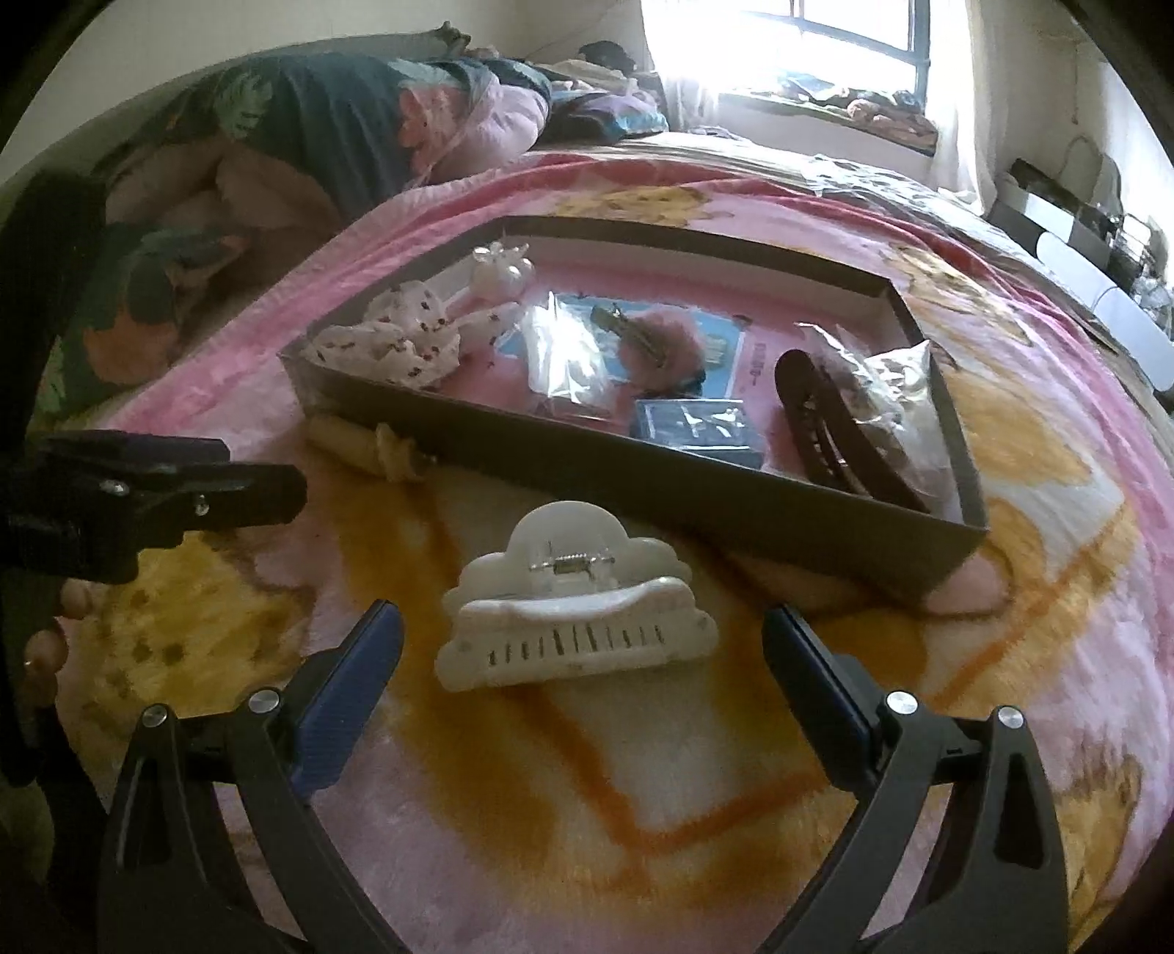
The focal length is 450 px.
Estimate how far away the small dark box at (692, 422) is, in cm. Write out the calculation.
Real size ≈ 4.5 cm
Opposite edges: (634, 408), (764, 439)
Apparent size = √((764 - 634)² + (439 - 408)²) = 134 px
Depth = focal length · real size / apparent size = 450 · 4.5 / 134 = 15.1 cm
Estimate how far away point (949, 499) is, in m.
0.12
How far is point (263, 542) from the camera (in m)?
0.15
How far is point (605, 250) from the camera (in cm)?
30.3
